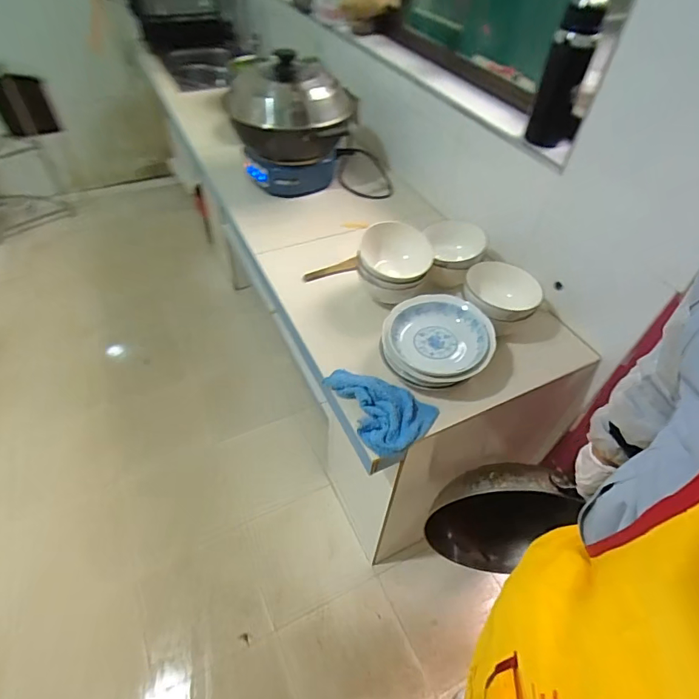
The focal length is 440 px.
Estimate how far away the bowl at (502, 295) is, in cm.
87.8
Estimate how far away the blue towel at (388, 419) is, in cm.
75.8
